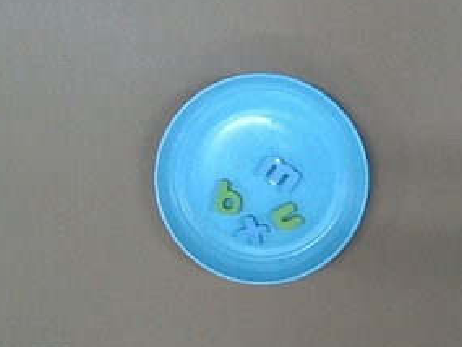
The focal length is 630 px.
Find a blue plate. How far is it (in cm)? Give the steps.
Position in the image: (325, 122)
Opposite edges: (154, 179), (368, 179)
Span in the image = 368 − 154 = 214 px
Real span ≈ 20.1 cm
Distance = focal length × real span / span in the image = 630 × 20.1 / 214 = 59.2 cm
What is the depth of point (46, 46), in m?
0.598
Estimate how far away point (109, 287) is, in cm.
62.7
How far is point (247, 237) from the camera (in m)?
0.613
